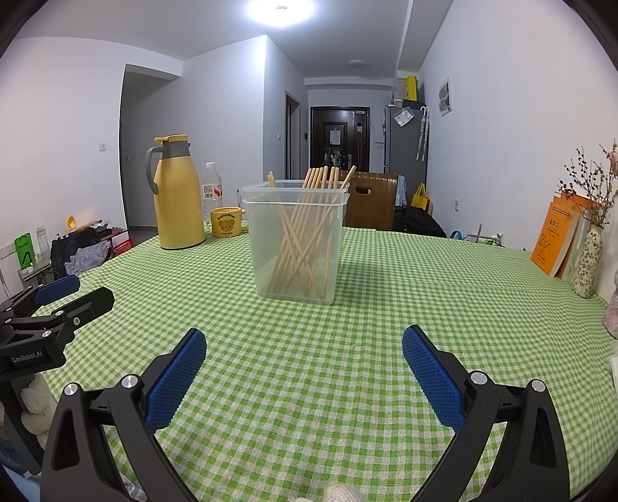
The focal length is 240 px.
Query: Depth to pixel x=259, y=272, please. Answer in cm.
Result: 38.3 cm
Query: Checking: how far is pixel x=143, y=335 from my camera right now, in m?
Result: 0.279 m
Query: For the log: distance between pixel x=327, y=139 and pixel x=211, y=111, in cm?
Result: 253.8 cm
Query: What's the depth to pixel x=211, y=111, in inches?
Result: 103.4 in
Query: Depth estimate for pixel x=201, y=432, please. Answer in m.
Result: 0.162 m
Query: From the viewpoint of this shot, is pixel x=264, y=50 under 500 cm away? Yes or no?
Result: Yes
